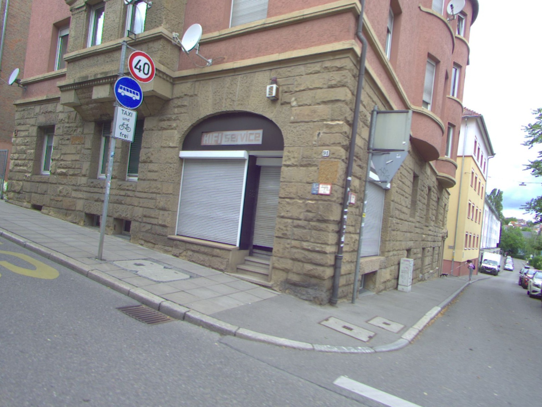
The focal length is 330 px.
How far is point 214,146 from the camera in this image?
26.4 ft

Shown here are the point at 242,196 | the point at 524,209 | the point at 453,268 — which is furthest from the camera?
the point at 453,268

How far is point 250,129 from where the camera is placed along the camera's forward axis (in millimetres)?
7550

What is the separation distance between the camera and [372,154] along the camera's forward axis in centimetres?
708

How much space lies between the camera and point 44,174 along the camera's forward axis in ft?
42.1

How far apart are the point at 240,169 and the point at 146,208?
3075 mm

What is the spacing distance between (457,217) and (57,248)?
31233mm

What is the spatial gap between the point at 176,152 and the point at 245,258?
3.18 metres

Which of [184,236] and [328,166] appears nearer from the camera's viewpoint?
[328,166]

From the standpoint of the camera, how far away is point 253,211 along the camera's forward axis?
307 inches

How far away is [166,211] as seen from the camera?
863 cm

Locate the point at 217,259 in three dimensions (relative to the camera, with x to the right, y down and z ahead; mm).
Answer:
(-1195, 1227, 7587)

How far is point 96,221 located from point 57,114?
13.8ft

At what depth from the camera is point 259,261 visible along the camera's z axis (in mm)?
7549

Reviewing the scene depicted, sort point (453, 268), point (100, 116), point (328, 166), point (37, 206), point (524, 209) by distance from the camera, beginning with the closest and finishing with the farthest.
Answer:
point (328, 166) < point (100, 116) < point (37, 206) < point (524, 209) < point (453, 268)

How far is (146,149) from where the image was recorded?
933cm

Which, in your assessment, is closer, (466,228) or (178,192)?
(178,192)

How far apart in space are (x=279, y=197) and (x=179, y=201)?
2715 millimetres

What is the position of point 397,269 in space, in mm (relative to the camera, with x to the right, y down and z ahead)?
(4273, 2121, 11075)

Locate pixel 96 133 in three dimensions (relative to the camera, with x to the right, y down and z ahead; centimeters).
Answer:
(-546, -209, 1071)

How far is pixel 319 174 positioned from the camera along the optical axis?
6405 mm

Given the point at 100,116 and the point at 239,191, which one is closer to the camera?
the point at 239,191

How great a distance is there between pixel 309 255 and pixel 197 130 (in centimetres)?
426
